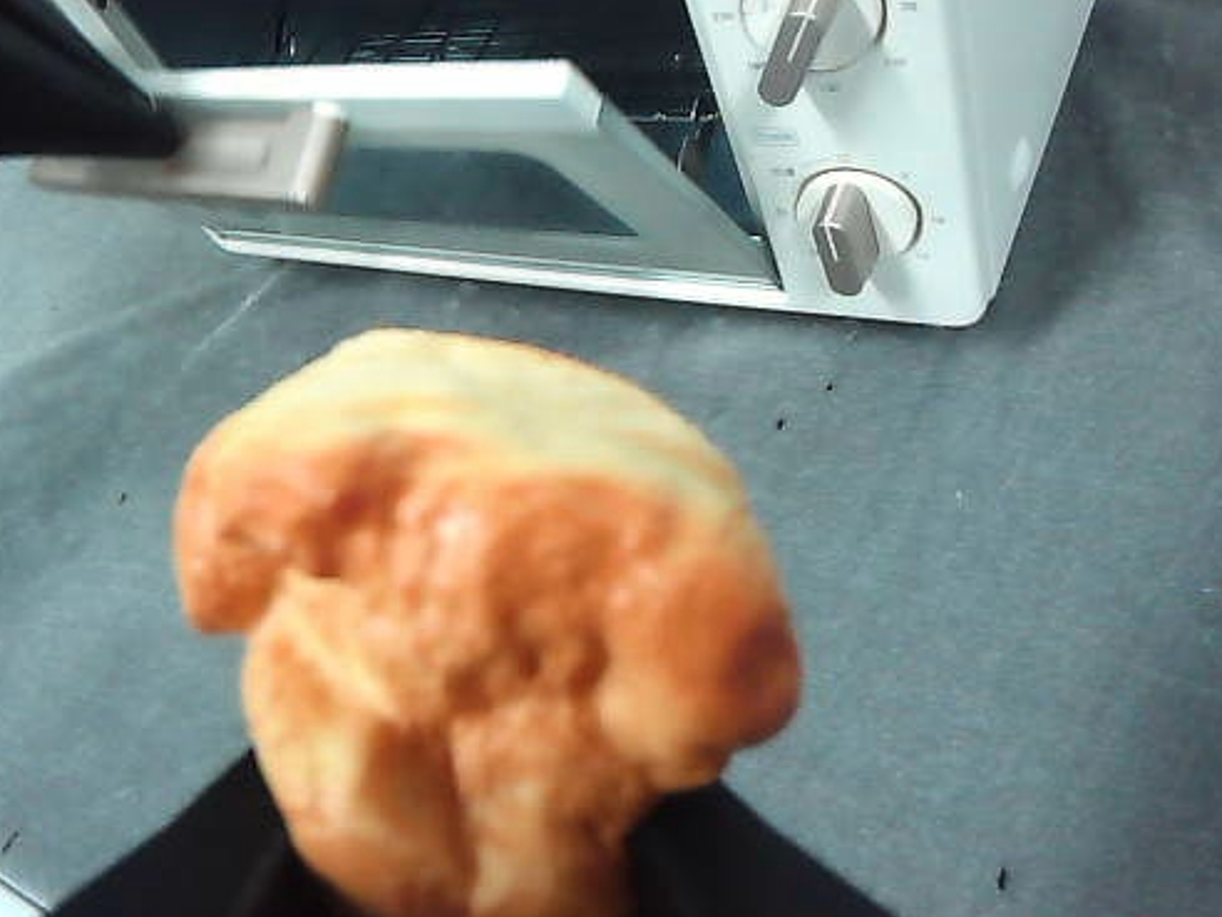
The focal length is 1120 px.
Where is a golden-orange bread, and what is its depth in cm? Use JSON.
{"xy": [478, 607], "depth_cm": 7.7}
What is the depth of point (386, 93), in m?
0.34
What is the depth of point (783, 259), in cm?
37.2
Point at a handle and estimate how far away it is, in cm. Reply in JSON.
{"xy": [254, 160], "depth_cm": 36.5}
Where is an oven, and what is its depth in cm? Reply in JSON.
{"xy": [999, 58], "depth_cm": 31.2}
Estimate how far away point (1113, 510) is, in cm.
33.5
